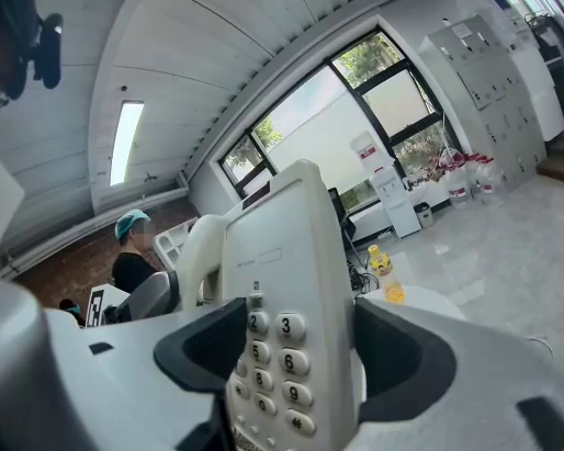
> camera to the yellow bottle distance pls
1.5 ft
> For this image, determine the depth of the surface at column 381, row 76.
5.2 ft
